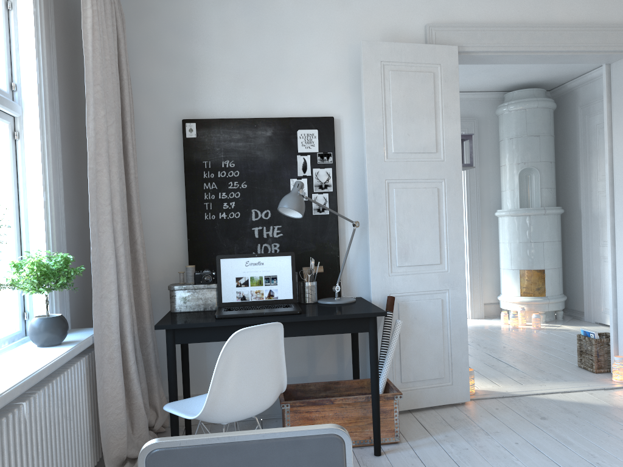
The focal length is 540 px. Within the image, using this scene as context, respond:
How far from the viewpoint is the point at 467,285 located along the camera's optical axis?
6.76 metres

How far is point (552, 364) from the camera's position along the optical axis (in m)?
4.45

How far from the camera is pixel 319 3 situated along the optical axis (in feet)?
11.4

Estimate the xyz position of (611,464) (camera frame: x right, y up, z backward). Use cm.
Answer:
(145, -107, -261)

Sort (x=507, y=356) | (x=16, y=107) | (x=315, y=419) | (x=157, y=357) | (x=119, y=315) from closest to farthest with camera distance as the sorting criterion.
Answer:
(x=16, y=107), (x=119, y=315), (x=315, y=419), (x=157, y=357), (x=507, y=356)

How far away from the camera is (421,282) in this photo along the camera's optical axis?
3.45m

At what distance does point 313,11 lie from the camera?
3.46 meters

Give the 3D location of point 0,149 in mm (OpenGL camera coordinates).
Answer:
(-1334, 404, -2312)

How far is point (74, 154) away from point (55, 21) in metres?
0.66

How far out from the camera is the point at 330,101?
3.48 metres

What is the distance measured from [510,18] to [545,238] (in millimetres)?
3267

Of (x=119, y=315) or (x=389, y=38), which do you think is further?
(x=389, y=38)

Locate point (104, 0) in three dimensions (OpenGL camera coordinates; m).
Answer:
(-1.06, 1.25, -2.77)

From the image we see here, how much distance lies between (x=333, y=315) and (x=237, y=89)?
1.62 metres

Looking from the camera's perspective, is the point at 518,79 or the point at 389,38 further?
the point at 518,79

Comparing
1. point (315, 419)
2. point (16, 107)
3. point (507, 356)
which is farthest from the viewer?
point (507, 356)

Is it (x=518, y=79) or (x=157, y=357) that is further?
(x=518, y=79)

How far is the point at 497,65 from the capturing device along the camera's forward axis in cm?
559

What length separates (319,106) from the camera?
3479mm

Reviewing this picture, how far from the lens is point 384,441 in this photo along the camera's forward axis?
9.67 ft

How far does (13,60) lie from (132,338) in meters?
1.44

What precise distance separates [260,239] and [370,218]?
0.70 metres

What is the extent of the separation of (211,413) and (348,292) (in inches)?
61.5
